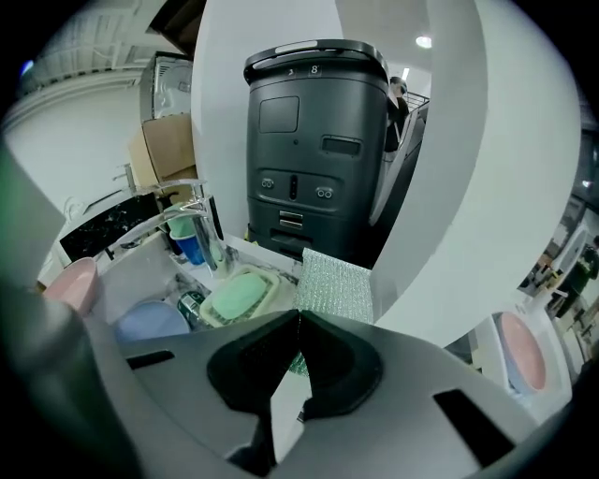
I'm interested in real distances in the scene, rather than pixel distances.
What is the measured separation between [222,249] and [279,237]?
1.453 ft

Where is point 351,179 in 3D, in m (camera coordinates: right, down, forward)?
(0.166, -0.210, 0.421)

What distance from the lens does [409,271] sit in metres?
0.181

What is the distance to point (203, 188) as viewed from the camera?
0.546ft

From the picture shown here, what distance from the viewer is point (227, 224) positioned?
2.558ft

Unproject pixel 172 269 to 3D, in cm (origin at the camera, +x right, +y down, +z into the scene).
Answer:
(-36.4, 7.5, 31.7)

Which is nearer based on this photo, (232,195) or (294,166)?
(294,166)

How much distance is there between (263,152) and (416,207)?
0.518 meters

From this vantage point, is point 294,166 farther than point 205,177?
No

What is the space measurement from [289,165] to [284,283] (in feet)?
1.358

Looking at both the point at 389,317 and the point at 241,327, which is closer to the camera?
the point at 241,327

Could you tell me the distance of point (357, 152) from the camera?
371mm

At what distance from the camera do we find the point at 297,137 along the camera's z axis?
1.310 feet

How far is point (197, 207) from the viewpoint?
167 mm

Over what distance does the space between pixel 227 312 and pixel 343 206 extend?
45.7cm

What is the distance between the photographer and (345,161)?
0.396 m

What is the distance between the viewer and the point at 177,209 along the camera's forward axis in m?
0.155

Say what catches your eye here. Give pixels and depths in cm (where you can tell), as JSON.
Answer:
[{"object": "dark bin", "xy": [314, 151], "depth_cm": 40.6}, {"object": "scrubber", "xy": [336, 289]}, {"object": "faucet", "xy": [208, 242], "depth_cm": 20.6}]
